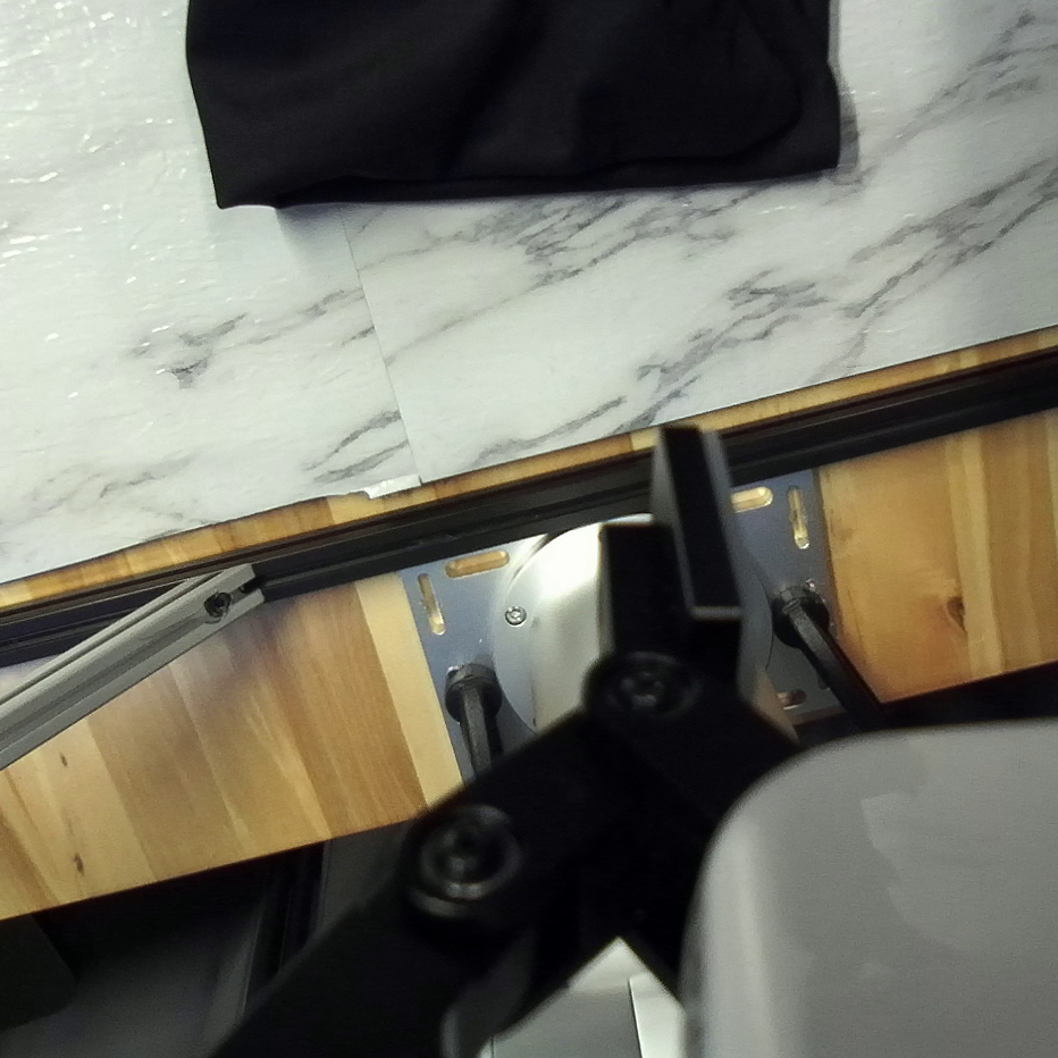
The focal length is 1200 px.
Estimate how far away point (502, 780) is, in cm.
10.3
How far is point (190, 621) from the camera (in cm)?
48.5
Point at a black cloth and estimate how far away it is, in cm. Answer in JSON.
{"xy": [512, 8], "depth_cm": 42.3}
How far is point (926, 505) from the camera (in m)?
0.537
